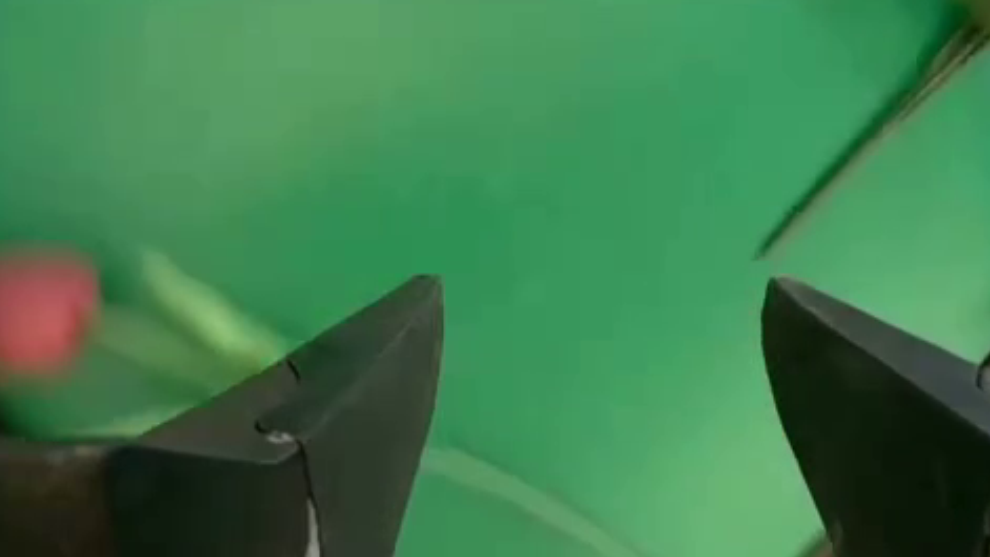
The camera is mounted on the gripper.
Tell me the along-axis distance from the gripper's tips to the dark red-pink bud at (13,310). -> 0.093 meters from the fingertips.
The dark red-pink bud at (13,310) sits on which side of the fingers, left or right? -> Hmm, left.
